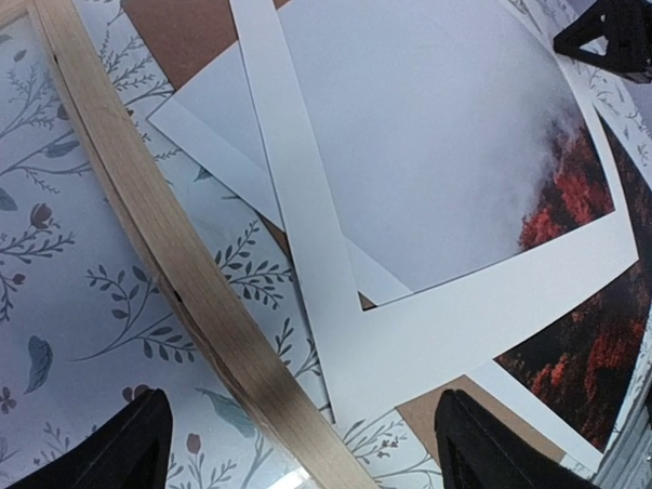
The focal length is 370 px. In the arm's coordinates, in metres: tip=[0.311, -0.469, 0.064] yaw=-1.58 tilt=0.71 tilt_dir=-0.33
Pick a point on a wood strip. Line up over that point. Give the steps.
Wood strip: at (227, 336)
Where the gripper would land: (279, 387)
Offset right in the picture ≈ -0.019 m
Offset up in the picture ≈ 0.019 m
Picture right, in the arm's axes = (cos(yaw), sin(yaw)) = (cos(-1.58), sin(-1.58)) = (-0.009, -1.000)
Picture up, in the arm's axes = (-sin(yaw), cos(yaw)) = (1.000, -0.009)
Move = offset right · picture right + offset up · picture up = -0.019 · (-0.009, -1.000) + 0.019 · (1.000, -0.009) = (0.019, 0.019) m
Target = tip + move = (0.311, -0.469) + (0.019, 0.019) = (0.330, -0.450) m
Distance to move = √(0.019² + 0.019²) = 0.027 m
Lined up before moving (within 0.02 m)? 0.027 ≥ 0.02, so no
